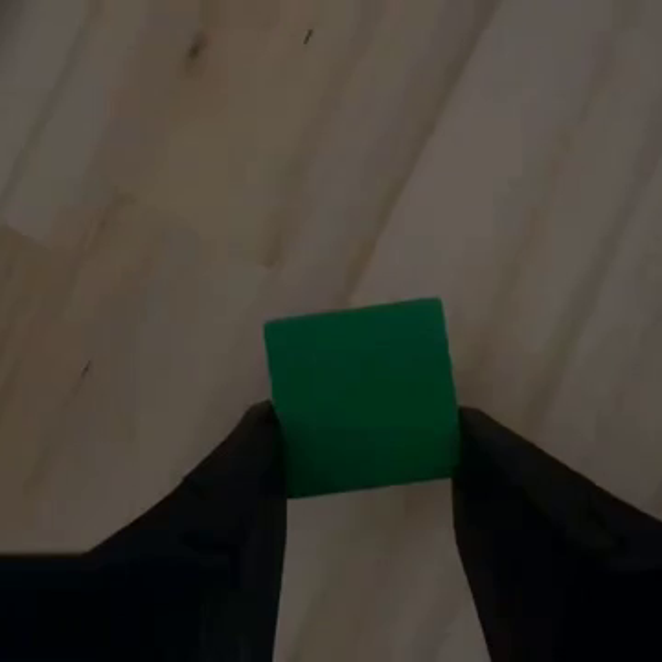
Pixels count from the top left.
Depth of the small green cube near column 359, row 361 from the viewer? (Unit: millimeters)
Approx. 101 mm
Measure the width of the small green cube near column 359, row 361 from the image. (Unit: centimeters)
Approx. 3.0 cm
